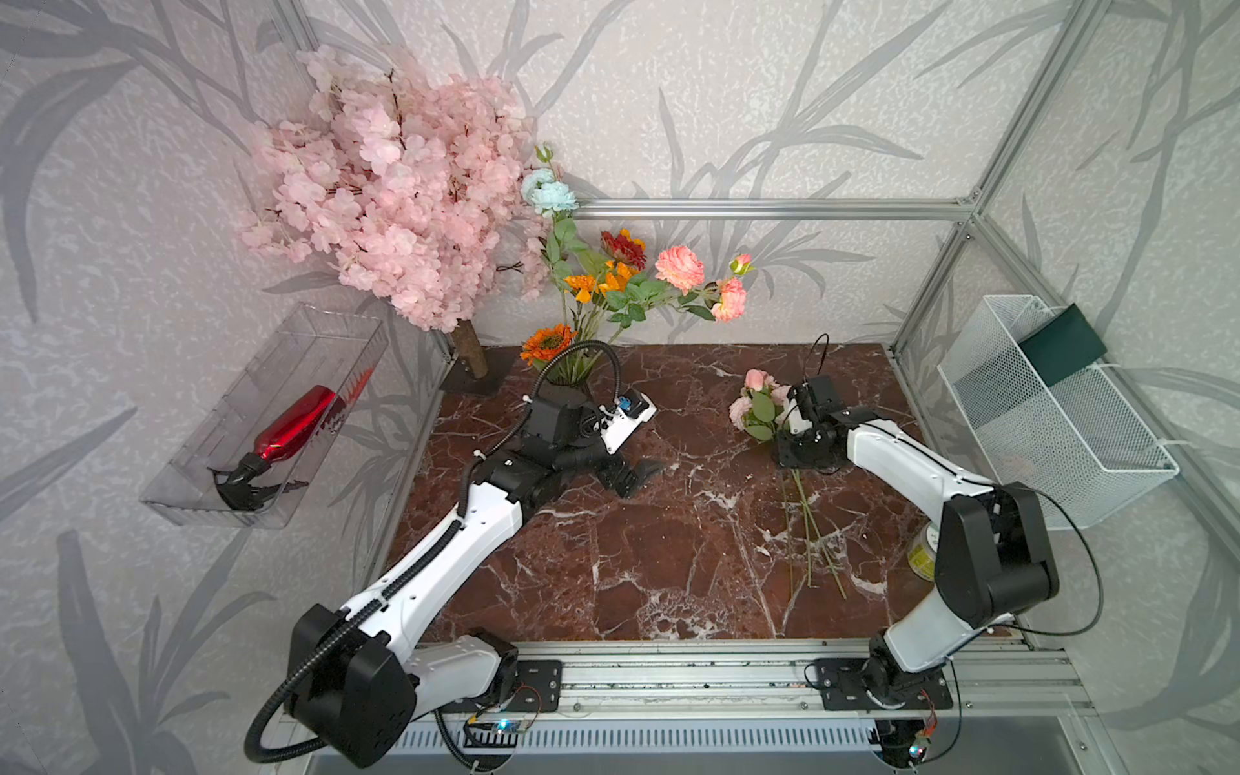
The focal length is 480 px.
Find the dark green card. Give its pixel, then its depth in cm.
(1066, 344), 73.3 cm
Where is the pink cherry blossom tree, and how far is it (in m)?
(437, 226), 0.809 m
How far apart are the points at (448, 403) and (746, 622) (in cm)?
80.4
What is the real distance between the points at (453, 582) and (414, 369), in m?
0.800
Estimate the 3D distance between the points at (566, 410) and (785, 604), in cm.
54.5
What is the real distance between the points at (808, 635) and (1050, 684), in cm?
38.4
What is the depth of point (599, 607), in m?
0.830
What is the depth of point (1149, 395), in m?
0.652
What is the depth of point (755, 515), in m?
0.941
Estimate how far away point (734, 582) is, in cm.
85.9
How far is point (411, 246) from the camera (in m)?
0.693
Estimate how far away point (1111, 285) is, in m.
0.710
